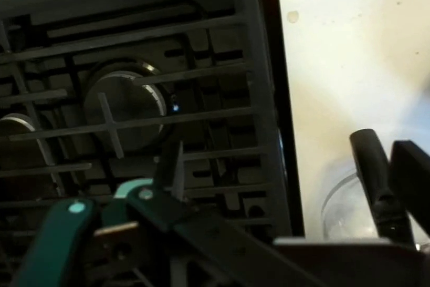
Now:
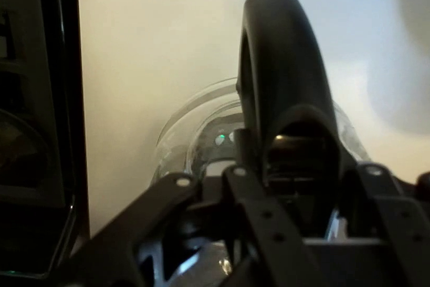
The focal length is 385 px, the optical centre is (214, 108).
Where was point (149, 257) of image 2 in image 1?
on the gripper
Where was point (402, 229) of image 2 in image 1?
on the gripper
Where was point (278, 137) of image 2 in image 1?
moved
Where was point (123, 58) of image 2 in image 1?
[333, 231]
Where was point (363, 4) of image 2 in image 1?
out of view
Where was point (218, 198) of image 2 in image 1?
on the gripper
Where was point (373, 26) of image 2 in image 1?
out of view
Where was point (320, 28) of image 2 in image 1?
out of view
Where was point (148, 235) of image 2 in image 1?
on the gripper
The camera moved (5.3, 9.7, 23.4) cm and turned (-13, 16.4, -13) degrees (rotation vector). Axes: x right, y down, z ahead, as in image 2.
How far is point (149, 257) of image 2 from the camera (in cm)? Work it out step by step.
Same point in image 1: it moves with the camera, so can't triangulate
Estimated depth ~ 9.7 cm
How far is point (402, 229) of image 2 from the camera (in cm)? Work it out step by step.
Same point in image 1: it moves with the camera, so can't triangulate
Estimated depth ~ 9.1 cm
